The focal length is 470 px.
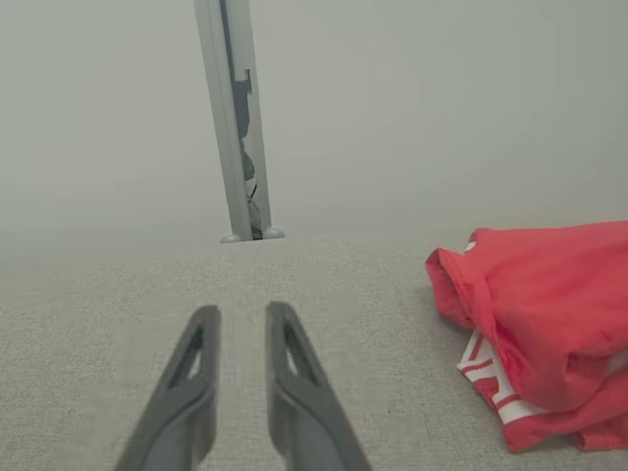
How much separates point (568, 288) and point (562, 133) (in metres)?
0.601

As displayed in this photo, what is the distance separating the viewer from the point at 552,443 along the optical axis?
10.26 inches

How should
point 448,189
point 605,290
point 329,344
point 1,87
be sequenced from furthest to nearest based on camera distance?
point 448,189 → point 1,87 → point 329,344 → point 605,290

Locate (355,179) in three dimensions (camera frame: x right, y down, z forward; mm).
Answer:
(64, -90, 807)

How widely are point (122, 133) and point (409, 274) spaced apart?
0.529m

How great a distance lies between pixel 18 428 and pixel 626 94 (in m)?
0.898

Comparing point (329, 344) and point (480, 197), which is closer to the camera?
point (329, 344)

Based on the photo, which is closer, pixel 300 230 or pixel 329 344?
pixel 329 344

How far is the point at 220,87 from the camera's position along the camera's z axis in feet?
2.362

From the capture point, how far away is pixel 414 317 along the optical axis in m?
0.358

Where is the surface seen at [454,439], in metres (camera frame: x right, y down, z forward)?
(0.076, 0.112, 0.260)

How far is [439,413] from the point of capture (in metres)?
0.275

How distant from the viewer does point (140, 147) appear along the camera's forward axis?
2.413 feet

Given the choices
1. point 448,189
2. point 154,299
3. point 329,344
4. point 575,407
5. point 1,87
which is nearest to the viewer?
point 575,407

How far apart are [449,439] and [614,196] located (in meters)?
0.753

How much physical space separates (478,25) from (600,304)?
58.1cm

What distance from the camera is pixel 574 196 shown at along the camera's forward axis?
856 millimetres

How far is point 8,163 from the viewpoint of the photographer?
0.715m

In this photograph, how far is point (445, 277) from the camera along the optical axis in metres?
0.346

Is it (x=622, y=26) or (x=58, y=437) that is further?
(x=622, y=26)

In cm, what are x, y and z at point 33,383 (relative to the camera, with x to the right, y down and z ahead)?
(-19.8, 10.5, 29.6)

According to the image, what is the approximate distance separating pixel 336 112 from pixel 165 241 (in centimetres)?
35.9

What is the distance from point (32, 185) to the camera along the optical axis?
73.5cm
